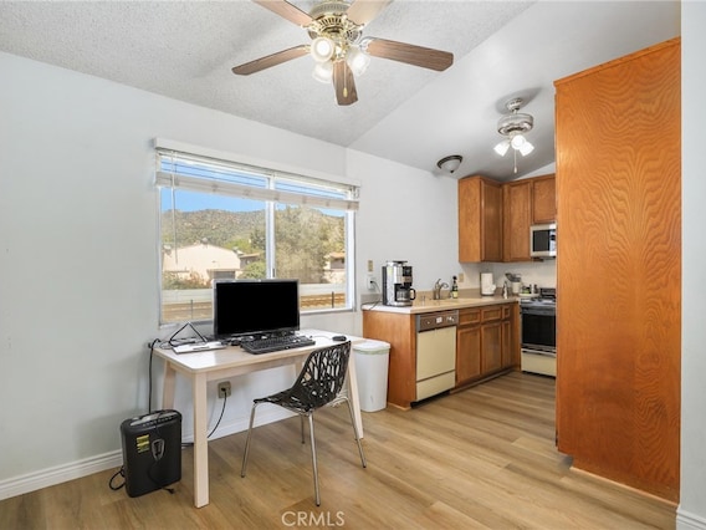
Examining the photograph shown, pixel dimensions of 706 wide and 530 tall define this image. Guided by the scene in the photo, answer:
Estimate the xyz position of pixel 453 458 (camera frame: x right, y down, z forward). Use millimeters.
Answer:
(641, 1240, 2409)

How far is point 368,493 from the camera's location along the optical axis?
2.03 meters

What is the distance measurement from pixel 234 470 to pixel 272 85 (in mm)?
2541

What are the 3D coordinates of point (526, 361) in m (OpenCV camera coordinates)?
(1.99, 1.11, 4.32)

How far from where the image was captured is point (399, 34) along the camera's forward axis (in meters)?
2.37

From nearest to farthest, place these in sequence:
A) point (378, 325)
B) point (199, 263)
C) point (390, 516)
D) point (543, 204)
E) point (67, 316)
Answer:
point (390, 516), point (67, 316), point (199, 263), point (378, 325), point (543, 204)

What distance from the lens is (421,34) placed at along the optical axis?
240 cm

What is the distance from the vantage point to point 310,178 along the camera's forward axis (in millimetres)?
3320

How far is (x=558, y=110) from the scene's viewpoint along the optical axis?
2.34m

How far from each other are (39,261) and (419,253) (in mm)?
3341

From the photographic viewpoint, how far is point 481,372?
400cm

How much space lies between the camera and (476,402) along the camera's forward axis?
345cm

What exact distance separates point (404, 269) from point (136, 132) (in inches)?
95.7

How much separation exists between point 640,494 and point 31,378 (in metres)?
3.36

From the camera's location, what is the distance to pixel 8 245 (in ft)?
6.61

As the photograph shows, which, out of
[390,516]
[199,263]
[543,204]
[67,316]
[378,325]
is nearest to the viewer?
[390,516]

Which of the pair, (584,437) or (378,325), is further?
(378,325)

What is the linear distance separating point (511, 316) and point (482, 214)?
127cm

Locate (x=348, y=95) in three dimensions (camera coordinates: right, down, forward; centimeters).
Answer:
(-2, -92, 203)

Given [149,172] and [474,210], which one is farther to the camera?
[474,210]

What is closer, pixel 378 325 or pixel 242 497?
pixel 242 497

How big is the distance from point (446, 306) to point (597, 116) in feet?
6.38

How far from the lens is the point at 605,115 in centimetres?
213
